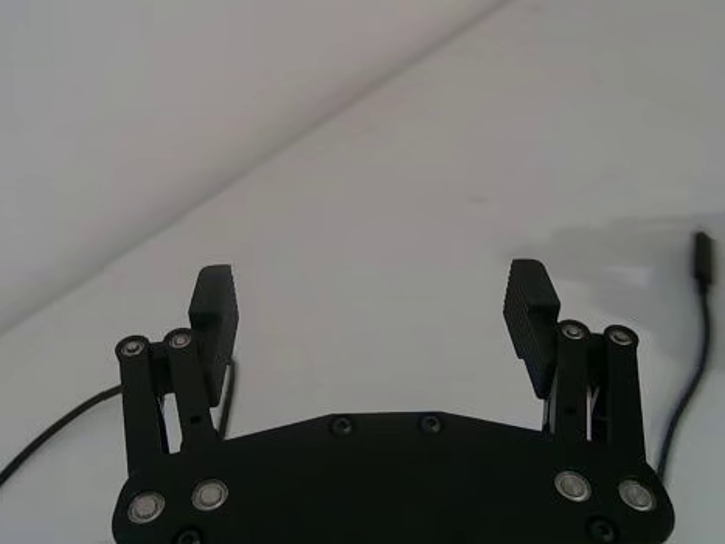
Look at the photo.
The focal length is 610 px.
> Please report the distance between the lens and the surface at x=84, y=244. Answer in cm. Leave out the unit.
42.2
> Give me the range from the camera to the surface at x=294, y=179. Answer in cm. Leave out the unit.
48.7
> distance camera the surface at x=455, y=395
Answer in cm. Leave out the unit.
31.4
